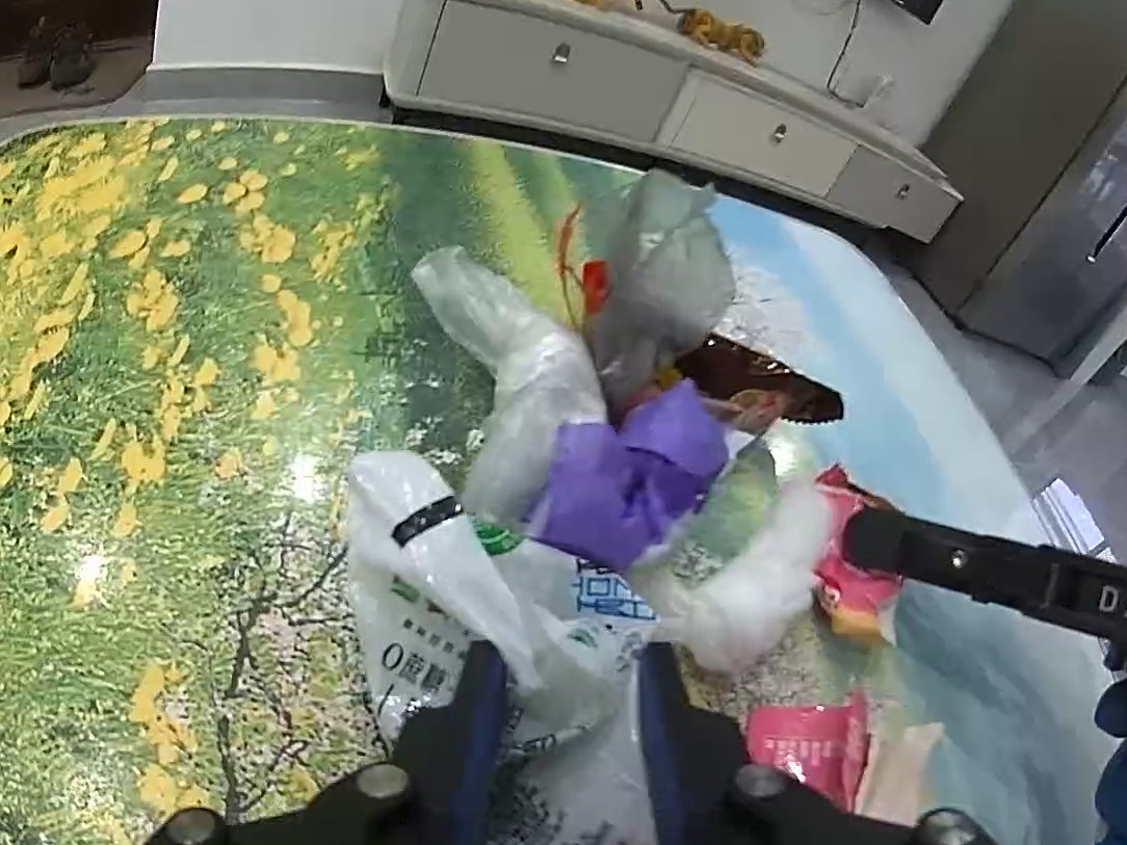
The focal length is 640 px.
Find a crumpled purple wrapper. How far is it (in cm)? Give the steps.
Position in the image: (633, 479)
Edge pixels: (575, 424), (675, 524)
Apparent size = sqrt((675 - 575)^2 + (524 - 424)^2) = 141 px
Physical size ≈ 3.5 cm
Distance = focal length * physical size / apparent size = 640 * 3.5 / 141 = 15.9 cm
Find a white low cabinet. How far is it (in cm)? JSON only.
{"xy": [665, 83], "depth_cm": 123.9}
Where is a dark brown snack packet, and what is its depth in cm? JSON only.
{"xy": [768, 387], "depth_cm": 22.3}
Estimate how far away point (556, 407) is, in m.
0.166
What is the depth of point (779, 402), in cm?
22.3
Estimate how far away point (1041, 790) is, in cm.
18.5
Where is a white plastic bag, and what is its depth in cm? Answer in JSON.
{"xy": [456, 592], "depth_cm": 12.3}
